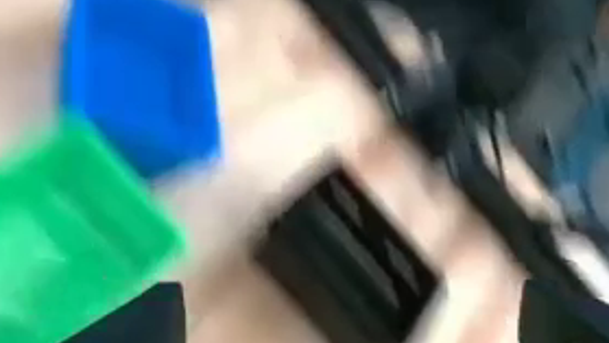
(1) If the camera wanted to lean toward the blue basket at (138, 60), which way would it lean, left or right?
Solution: left
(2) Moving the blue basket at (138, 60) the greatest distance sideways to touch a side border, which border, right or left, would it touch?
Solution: right
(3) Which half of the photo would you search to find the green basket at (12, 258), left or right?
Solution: left
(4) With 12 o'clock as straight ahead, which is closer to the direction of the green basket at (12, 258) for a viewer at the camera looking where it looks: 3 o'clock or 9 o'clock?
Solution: 9 o'clock
